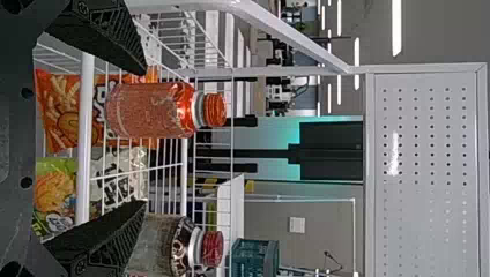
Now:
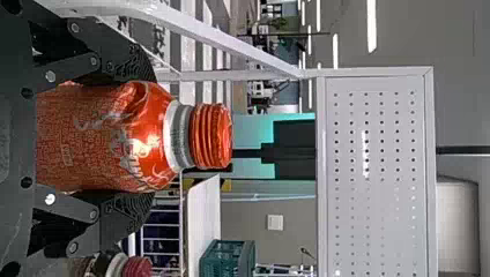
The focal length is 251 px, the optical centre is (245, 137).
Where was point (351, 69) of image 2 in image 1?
[400, 66]
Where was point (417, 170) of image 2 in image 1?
[469, 165]
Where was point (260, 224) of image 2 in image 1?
[282, 226]
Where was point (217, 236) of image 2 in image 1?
[241, 235]
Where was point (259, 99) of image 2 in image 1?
[277, 103]
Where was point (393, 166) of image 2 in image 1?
[443, 161]
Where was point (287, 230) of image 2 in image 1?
[308, 233]
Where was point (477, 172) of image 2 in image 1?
out of view
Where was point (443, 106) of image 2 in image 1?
hidden
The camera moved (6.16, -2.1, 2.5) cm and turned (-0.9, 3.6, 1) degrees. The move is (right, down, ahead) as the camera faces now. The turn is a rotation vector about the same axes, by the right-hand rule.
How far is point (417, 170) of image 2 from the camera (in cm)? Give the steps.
Match in image 1: (469, 165)
Lens distortion: small
Corrected for the turn = (469, 165) rotated by (0.9, -3.6, -1) degrees = (442, 156)
Shift in x = 442 − 417 = 25 px
Pixels from centre = 442 − 245 = 197 px
Depth = (focal length × move right − pixels from centre × move ahead) / shift = (251 × 6.16 − 197 × 2.5) / 25 = (1546.16 − 492.5) / 25 = 1053.66 / 25 = 42.1 cm
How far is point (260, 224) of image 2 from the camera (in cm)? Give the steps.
Match in image 1: (282, 226)
Lens distortion: small
Corrected for the turn = (282, 226) rotated by (0.9, -3.6, -1) degrees = (267, 220)
Shift in x = 267 − 260 = 7 px, too small to triangulate
Depth ≈ 208.8 cm
